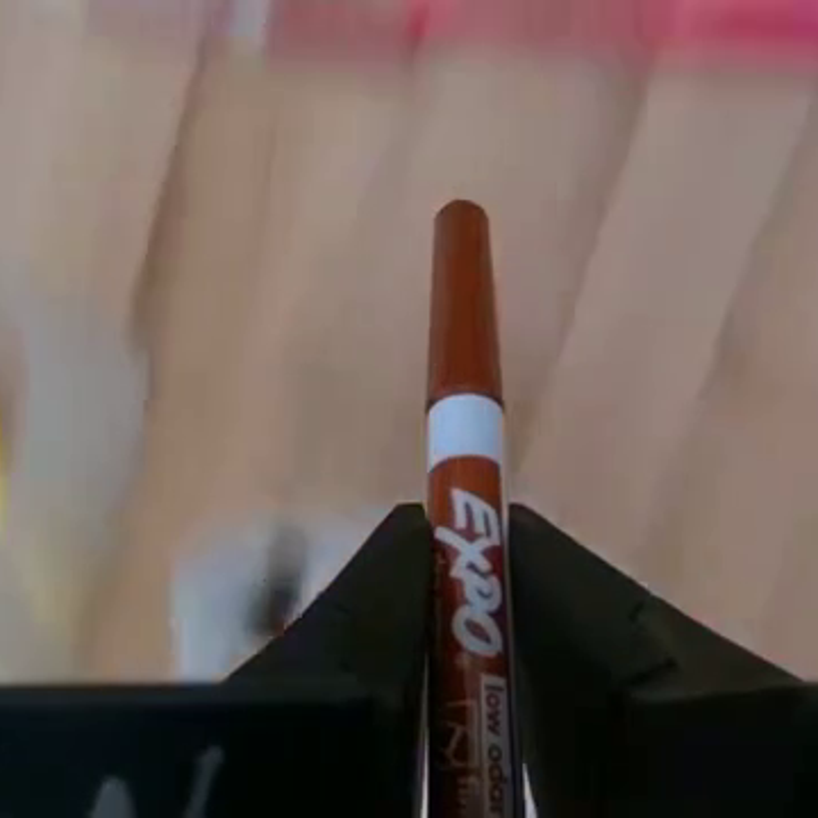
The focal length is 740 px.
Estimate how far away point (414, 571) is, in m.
0.081
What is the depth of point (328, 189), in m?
0.239
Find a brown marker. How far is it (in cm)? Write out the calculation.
Position in the image: (460, 476)
Opposite edges: (425, 511), (505, 509)
Apparent size = sqrt((505 - 425)**2 + (511 - 509)**2) = 80 px
Physical size ~ 1.0 cm
Distance from the camera = focal length * physical size / apparent size = 740 * 1.0 / 80 = 9.2 cm
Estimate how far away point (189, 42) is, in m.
0.237
